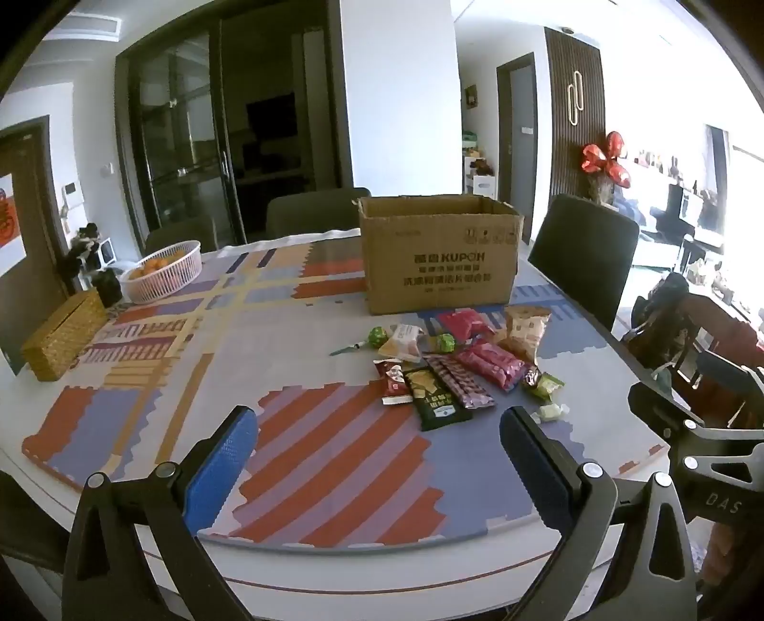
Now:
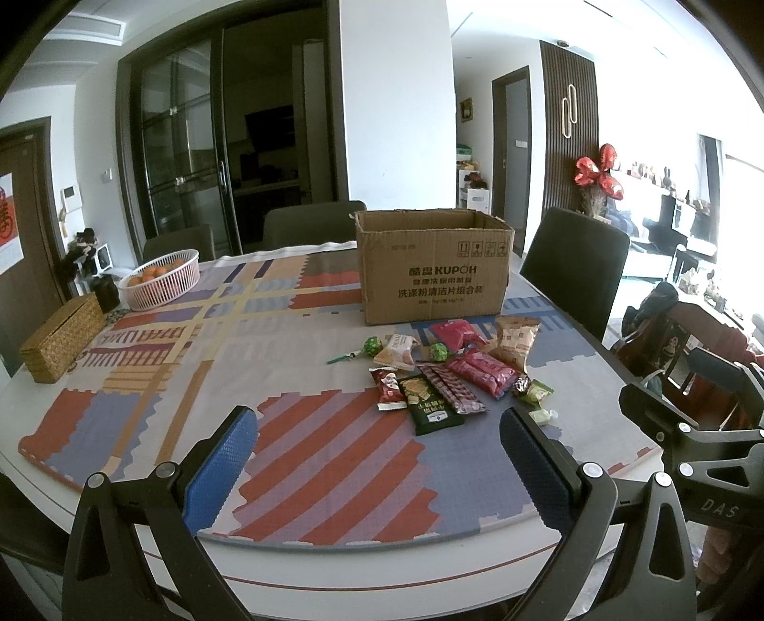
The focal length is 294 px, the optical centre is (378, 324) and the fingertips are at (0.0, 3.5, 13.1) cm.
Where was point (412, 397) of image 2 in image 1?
[418, 391]
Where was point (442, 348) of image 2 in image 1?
[450, 339]
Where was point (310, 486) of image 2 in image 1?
[312, 485]
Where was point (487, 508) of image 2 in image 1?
[495, 508]
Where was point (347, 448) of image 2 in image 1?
[350, 445]
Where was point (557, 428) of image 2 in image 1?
[568, 423]
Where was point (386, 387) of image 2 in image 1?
[391, 380]
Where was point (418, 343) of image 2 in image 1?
[424, 333]
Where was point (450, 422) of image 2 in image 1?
[458, 417]
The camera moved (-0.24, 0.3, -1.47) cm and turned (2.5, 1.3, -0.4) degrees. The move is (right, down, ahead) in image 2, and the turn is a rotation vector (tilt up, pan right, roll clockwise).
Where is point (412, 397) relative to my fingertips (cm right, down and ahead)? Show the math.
In image 1: (418, 391)
Lens distortion: small
Corrected for the turn = (418, 391) rotated by (-2.5, -1.3, 0.4) degrees = (411, 405)
Parallax in y = 405 - 397 = 8 px, too small to triangulate
Depth by eye ≈ 31.4 cm
Right of the camera ≈ 3.7 cm
Down from the camera ≈ 8.0 cm
Offset = (right, down, depth) - fingertips = (3.7, 8.0, 31.4) - (0.0, 3.5, 13.1) = (3.7, 4.5, 18.3) cm
If I closed now, would that point be between the fingertips? no
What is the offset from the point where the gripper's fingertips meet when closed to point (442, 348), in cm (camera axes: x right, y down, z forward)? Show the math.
In image 1: (450, 339)
Lens distortion: small
Corrected for the turn = (450, 339) rotated by (-2.5, -1.3, 0.4) degrees = (443, 352)
Parallax in y = 352 - 348 = 4 px, too small to triangulate
Depth by eye ≈ 36.7 cm
Right of the camera ≈ 8.2 cm
Down from the camera ≈ 3.1 cm
Offset = (right, down, depth) - fingertips = (8.2, 3.1, 36.7) - (0.0, 3.5, 13.1) = (8.2, -0.4, 23.6) cm
If I closed now, would that point be between the fingertips? no
